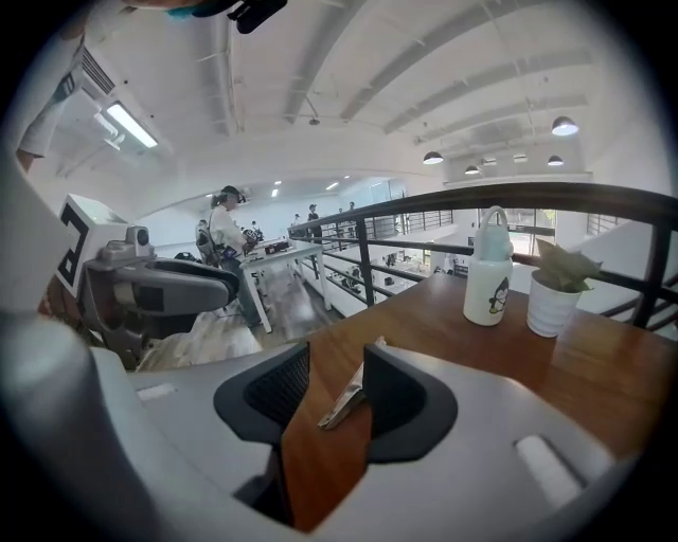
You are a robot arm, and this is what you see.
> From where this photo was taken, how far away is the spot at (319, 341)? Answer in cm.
~30.4 centimetres
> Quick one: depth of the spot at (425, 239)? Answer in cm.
~525.7 centimetres
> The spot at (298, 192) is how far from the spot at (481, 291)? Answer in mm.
~5068 millimetres
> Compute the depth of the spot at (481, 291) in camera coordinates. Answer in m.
~0.226 metres
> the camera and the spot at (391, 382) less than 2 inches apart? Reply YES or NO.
NO
